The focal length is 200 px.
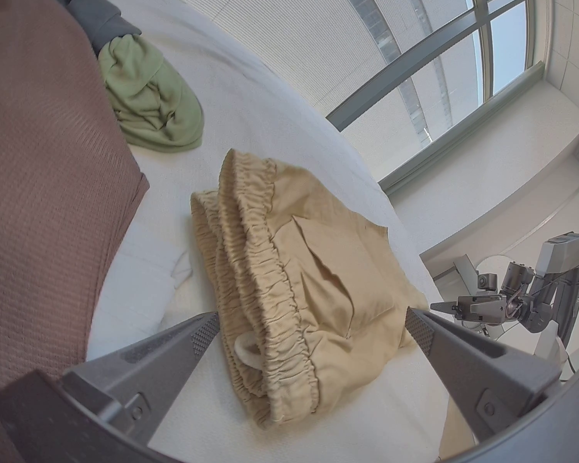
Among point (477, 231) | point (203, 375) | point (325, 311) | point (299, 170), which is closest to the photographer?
point (203, 375)

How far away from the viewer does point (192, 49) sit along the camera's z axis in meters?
0.268

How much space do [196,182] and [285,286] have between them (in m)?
0.115

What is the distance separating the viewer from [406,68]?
0.962 metres

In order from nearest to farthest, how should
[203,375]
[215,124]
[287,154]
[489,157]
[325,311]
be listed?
[203,375] → [325,311] → [215,124] → [287,154] → [489,157]

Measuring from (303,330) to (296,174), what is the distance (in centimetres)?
11.4

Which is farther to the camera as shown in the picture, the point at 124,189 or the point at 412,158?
the point at 412,158

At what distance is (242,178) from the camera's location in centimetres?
11.5

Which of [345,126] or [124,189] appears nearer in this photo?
[124,189]

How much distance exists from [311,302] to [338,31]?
1443 mm

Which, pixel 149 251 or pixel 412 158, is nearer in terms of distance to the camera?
pixel 149 251

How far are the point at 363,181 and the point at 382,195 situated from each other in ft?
1.182

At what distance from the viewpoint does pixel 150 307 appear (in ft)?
0.276

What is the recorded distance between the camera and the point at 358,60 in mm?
1012

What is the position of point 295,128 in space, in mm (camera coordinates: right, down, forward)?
(12, -260, 465)

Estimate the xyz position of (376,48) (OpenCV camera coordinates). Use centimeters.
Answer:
(56.0, -122.5, 94.1)

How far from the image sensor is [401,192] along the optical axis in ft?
6.304

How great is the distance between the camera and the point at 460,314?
11.65 inches

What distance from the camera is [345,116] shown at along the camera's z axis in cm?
128.1

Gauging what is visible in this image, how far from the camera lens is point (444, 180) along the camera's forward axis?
1627 mm

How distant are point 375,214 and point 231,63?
1.969ft

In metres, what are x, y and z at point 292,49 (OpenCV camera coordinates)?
(-0.006, -1.060, 0.898)

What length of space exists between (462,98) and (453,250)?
1.705m
